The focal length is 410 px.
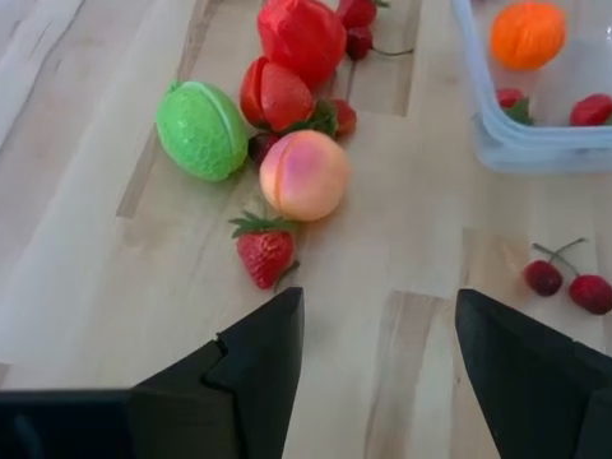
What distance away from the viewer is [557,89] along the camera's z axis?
0.976ft

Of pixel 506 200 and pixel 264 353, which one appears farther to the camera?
pixel 506 200

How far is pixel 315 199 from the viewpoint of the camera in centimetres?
23.8

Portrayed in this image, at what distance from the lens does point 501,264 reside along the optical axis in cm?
24.7

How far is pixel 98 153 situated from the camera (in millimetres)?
294

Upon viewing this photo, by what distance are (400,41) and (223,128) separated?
17.0cm

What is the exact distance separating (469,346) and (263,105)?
0.689ft

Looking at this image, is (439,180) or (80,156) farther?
(80,156)

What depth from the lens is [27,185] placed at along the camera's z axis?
0.941ft

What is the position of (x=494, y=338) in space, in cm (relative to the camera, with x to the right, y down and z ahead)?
(3.8, 2.2, 8.0)

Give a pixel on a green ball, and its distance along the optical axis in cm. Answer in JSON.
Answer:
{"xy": [202, 130], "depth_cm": 24.8}

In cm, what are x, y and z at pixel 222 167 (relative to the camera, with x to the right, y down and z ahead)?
(-5.0, -3.7, 25.4)

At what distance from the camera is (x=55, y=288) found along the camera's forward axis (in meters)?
0.26

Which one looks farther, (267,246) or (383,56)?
(383,56)

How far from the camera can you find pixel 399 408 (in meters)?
0.22

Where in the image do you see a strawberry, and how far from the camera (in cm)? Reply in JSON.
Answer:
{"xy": [263, 249], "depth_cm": 23.4}

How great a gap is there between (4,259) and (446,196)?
279mm

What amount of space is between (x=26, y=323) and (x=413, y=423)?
0.23 m

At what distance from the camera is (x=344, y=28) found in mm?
319
